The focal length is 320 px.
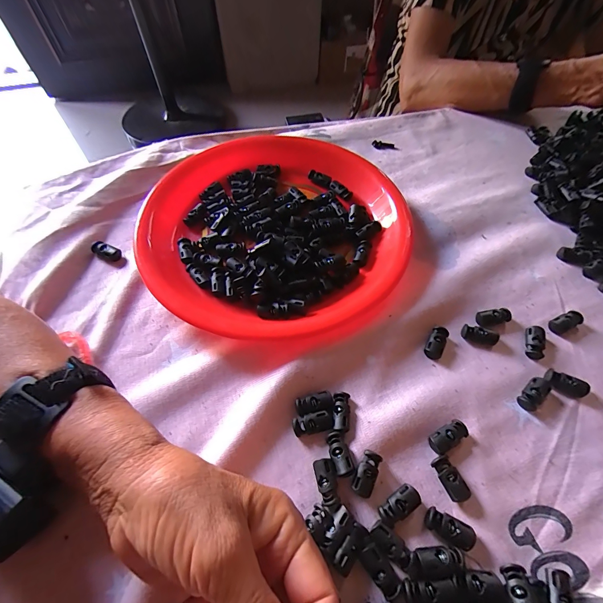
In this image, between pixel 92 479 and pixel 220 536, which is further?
pixel 92 479

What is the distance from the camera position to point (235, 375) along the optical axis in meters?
0.254

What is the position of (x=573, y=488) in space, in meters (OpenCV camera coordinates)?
(0.184, 0.127, 0.216)

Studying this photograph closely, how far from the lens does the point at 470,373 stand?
256mm

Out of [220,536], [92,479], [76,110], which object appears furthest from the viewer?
[76,110]

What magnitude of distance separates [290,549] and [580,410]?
9.25 inches

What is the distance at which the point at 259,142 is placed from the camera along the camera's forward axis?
0.372 m

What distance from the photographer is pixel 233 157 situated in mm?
366

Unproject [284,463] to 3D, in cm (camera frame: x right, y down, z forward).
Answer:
(-1.2, 11.3, 22.3)

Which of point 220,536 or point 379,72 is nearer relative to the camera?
point 220,536

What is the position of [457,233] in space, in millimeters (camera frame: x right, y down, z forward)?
(162, -70, 331)

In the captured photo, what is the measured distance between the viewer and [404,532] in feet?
0.663

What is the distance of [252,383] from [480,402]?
17.6 centimetres

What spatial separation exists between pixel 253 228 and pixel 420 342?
0.601 feet

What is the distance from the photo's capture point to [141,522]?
0.149m

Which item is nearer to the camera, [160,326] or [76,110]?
[160,326]

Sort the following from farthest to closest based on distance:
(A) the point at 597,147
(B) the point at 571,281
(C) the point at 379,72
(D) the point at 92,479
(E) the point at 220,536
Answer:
(C) the point at 379,72
(A) the point at 597,147
(B) the point at 571,281
(D) the point at 92,479
(E) the point at 220,536

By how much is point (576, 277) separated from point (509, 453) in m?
0.192

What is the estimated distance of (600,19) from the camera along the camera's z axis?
544mm

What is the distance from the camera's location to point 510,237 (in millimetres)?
331

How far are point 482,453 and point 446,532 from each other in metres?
0.059

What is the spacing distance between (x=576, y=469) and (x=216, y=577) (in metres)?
0.243

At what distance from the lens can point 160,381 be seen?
0.821 ft
